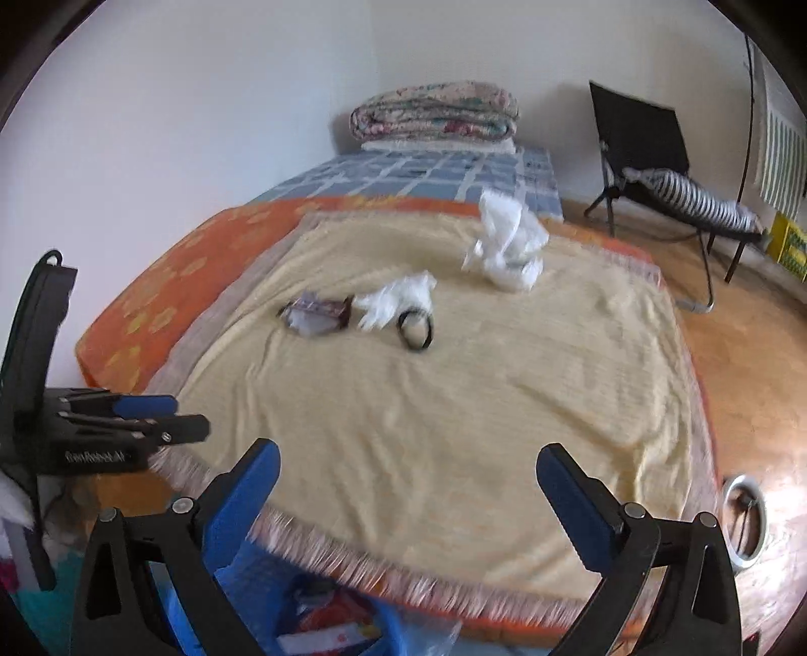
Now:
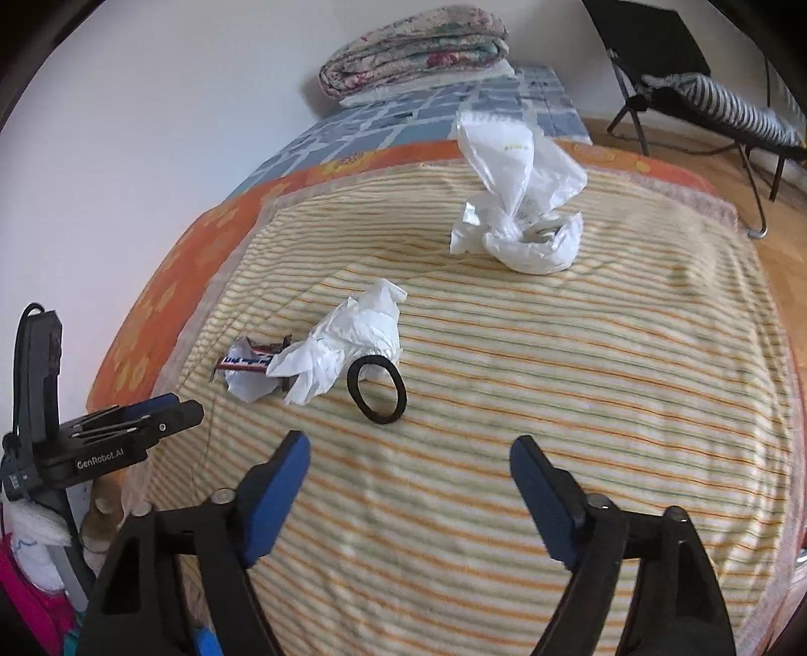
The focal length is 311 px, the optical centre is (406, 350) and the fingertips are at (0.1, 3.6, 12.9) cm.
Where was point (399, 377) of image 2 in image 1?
[430, 324]
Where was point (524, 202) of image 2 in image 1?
[510, 246]
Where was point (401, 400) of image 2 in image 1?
[429, 337]
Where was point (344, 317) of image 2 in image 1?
[402, 285]
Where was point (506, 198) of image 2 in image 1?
[500, 242]
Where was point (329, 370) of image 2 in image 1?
[387, 313]
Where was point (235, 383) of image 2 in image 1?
[297, 322]
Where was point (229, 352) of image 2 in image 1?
[297, 300]
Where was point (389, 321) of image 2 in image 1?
[426, 294]
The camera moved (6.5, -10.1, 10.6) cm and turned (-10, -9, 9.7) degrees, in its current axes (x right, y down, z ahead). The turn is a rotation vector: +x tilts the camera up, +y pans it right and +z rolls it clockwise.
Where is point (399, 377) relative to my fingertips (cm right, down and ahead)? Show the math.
In image 1: (430, 324)
Lens distortion: small
Without the rotation = (430, 324) rotated by (10, 9, -9.7) degrees = (472, 259)
Parallax in y = 259 - 377 = -118 px
Pixels from centre = 259 - 350 = -91 px
Depth = (focal length * move down - pixels from centre * move ahead) / parallax = (311 * (-10.1) - (-91) * 10.6) / (-118) = (-3141.1 - (-964.6)) / (-118) = -2176.5 / (-118) = 18.4 cm
Right of the camera = (x - centre x) * depth / focal length = (399 - 406) * 18.4 / 311 = -0.4 cm
Down from the camera = (y - centre y) * depth / focal length = (377 - 350) * 18.4 / 311 = 1.6 cm
Offset = (right, down, depth) - fingertips = (-0.4, 1.6, 18.4) - (0.1, 3.6, 12.9) = (-0.5, -2.0, 5.5) cm
Would the fingertips close on that exact spot? no
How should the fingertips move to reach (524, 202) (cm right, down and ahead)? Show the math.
In image 1: (510, 246)
Lens distortion: large, but it mostly cancels out here
Without the rotation = (510, 246) rotated by (10, 9, -9.7) degrees = (552, 148)
Parallax in y = 148 - 202 = -54 px
Pixels from centre = 148 - 350 = -202 px
Depth = (focal length * move down - pixels from centre * move ahead) / parallax = (311 * (-10.1) - (-202) * 10.6) / (-54) = (-3141.1 - (-2141.2)) / (-54) = -999.9 / (-54) = 18.5 cm
Right of the camera ≈ 8.1 cm
Down from the camera ≈ -10.2 cm
Offset = (right, down, depth) - fingertips = (8.1, -10.2, 18.5) - (0.1, 3.6, 12.9) = (8.0, -13.8, 5.6) cm
Would the fingertips close on that exact spot? no
